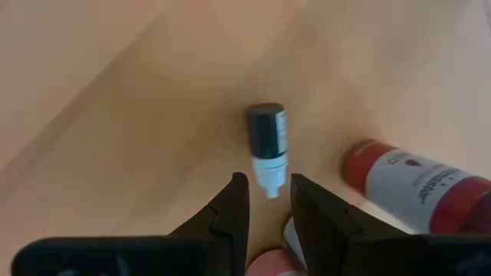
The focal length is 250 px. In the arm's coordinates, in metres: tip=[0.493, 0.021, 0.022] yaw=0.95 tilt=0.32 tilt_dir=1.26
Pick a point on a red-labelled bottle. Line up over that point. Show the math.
Red-labelled bottle: pixel (435, 195)
Where the gripper would land: (262, 173)
Gap right in the image ≈ 0.062 m
Gap up in the image ≈ -0.002 m
Image right, in the arm's axes = (cos(yaw), sin(yaw)) = (cos(0.95), sin(0.95)) = (0.582, 0.813)
Image up, in the arm's axes = (-sin(yaw), cos(yaw)) = (-0.813, 0.582)
Move = gap right * image right + gap up * image up = 0.062 * (0.582, 0.813) + (-0.002) * (-0.813, 0.582) = (0.038, 0.049) m
Goal = tip + move = (0.493, 0.021) + (0.038, 0.049) = (0.531, 0.070) m
Length of the move = sqrt(0.038^2 + 0.049^2) = 0.062 m
Lined up to begin with (within 0.02 m)? 0.062 >= 0.02, so no
